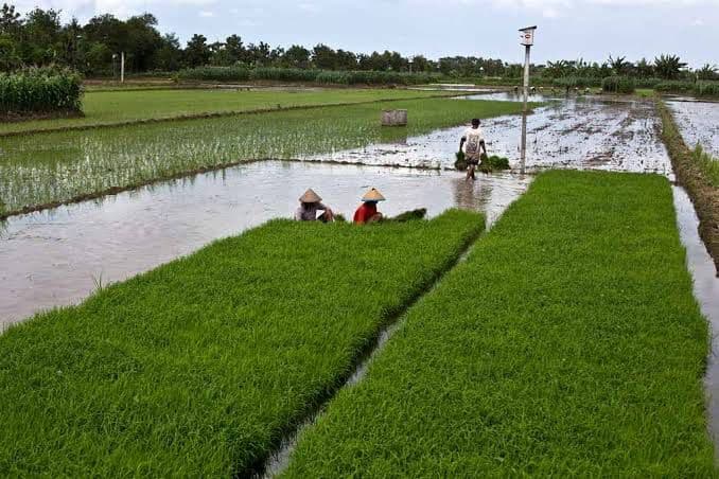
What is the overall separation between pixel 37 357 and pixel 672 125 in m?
24.3

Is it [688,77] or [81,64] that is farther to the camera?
[688,77]

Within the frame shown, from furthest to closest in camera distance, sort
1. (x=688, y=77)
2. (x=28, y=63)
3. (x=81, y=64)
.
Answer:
(x=688, y=77) → (x=81, y=64) → (x=28, y=63)

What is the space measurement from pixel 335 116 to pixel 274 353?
21.9 meters

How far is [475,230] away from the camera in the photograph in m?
8.02

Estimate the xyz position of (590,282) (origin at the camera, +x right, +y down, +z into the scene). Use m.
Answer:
(1.97, 0.37, 5.86)

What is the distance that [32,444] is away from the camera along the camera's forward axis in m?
3.27

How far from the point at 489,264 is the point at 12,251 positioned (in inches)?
190

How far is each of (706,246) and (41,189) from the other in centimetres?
925

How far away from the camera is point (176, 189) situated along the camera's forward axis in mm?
10766

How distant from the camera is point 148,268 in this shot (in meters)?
6.59

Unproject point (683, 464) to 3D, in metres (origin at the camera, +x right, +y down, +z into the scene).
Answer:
(1.55, 1.08, 3.27)

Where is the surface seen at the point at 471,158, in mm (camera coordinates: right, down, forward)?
(1906, -1382, 11672)

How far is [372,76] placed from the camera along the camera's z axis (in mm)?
59844

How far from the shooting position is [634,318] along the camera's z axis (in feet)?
16.7

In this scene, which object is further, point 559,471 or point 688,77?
point 688,77

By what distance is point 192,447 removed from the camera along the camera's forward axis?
3.28 metres

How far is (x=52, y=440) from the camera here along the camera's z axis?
10.9 ft

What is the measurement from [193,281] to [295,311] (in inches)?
45.2

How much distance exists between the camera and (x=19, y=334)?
459cm

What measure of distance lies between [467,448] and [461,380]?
70cm

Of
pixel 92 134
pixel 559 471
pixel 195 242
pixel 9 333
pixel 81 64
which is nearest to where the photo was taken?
pixel 559 471

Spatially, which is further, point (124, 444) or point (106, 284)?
point (106, 284)
